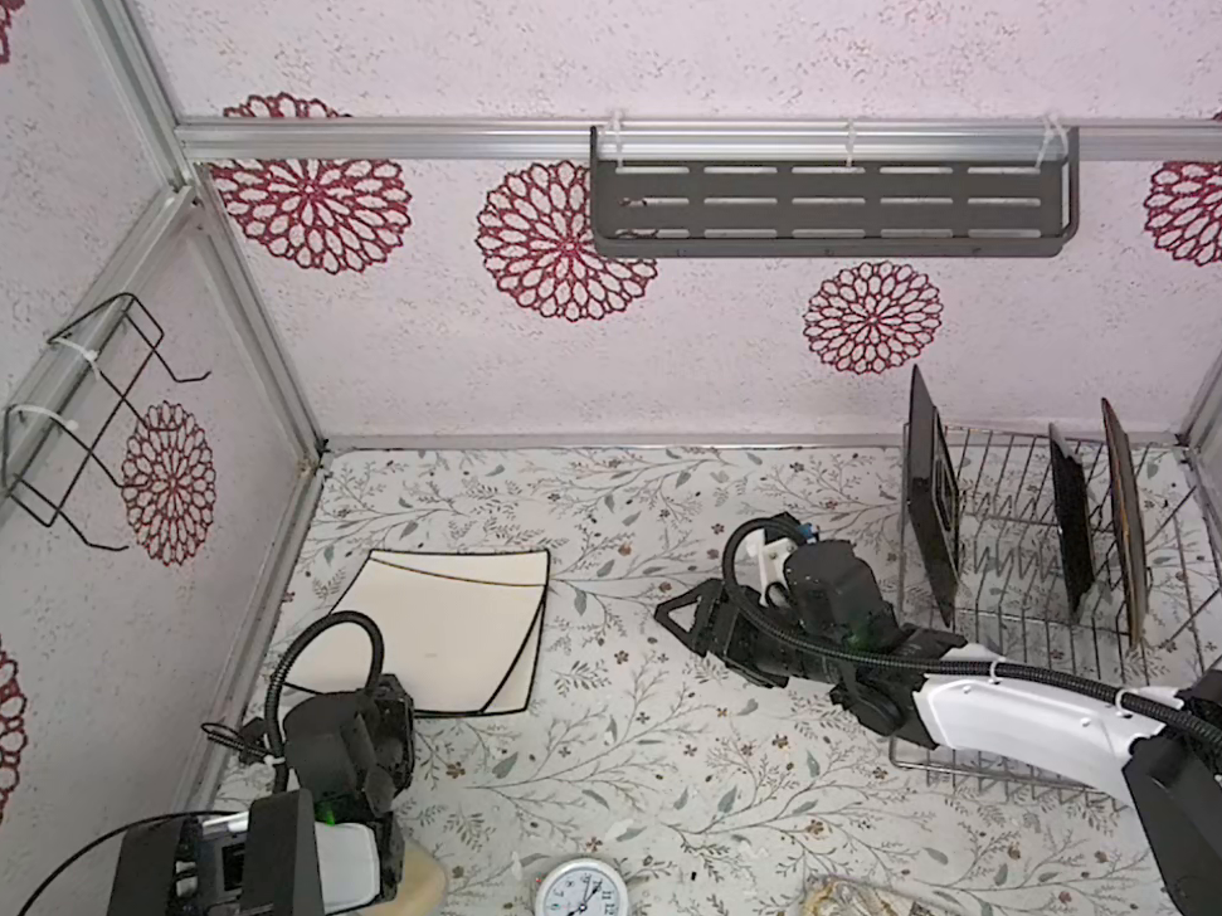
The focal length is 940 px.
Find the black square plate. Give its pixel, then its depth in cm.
(931, 496), 92.2 cm
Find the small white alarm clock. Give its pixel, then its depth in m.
(583, 911), 0.822 m
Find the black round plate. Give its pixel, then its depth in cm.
(1070, 478), 95.3 cm
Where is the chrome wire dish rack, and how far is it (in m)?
(1014, 604), 1.077 m
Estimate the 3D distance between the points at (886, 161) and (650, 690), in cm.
60.0
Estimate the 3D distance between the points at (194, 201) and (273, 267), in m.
0.12
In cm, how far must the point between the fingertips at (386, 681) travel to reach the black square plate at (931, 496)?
57.3
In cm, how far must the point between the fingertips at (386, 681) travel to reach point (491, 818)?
17.2
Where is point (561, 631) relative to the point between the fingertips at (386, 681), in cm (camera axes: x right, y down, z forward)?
15.7, -3.9, 11.2
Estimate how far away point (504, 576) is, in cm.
107.6
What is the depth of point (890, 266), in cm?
109.3
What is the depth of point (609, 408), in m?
1.24
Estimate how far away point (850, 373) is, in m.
1.21
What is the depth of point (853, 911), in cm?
82.5
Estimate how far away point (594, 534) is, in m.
1.14
